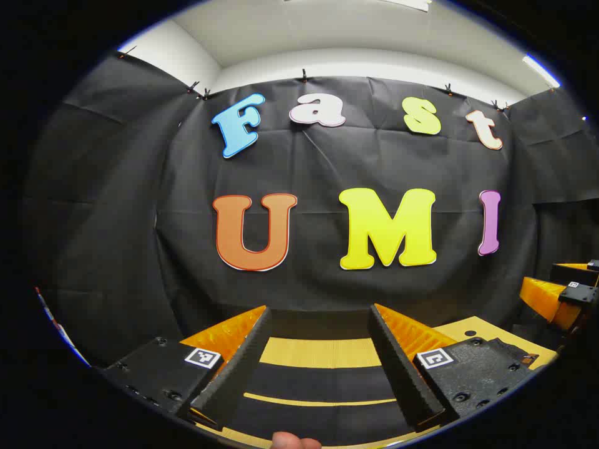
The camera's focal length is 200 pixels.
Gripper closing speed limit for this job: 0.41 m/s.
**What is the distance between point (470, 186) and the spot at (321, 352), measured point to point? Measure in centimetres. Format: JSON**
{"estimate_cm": 89.1}

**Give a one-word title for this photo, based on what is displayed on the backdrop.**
Letters

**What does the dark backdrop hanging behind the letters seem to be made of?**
Black fabric or sheeting

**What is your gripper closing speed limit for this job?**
My gripper closing speed limit is 0.41 m/s.

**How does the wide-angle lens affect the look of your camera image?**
Fisheye distortion with dark corners

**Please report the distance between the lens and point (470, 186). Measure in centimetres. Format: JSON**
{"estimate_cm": 53.7}

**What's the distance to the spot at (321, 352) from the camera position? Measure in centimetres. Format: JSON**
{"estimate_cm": 56.6}

